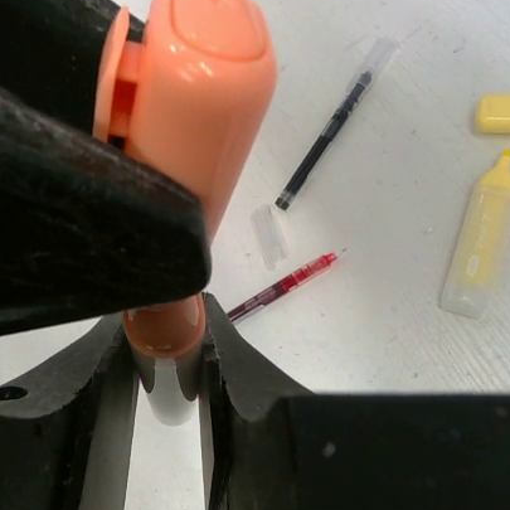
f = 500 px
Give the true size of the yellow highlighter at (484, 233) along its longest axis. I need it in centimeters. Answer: close to 10.3cm
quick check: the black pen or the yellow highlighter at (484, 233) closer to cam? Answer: Going with the yellow highlighter.
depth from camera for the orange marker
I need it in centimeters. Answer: 4.7cm.
